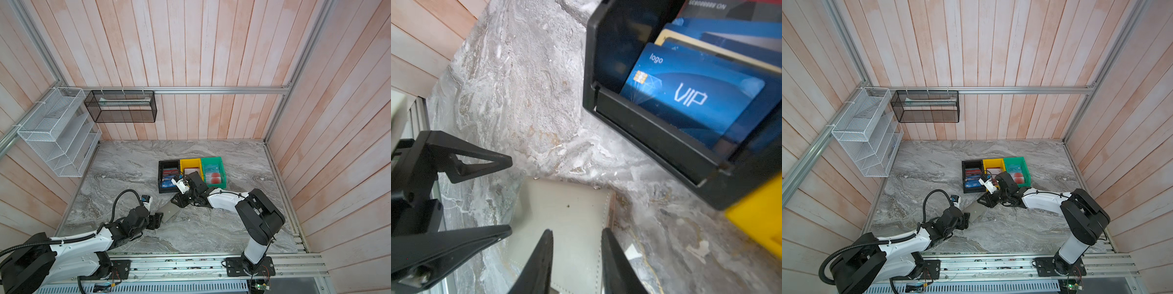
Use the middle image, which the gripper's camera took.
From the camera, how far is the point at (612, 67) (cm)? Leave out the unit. 14
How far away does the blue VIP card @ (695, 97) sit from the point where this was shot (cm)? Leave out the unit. 13
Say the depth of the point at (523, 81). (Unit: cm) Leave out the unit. 25
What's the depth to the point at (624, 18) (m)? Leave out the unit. 0.11
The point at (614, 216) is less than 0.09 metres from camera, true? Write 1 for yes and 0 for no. 0
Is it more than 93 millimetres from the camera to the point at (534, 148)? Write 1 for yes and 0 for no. 1
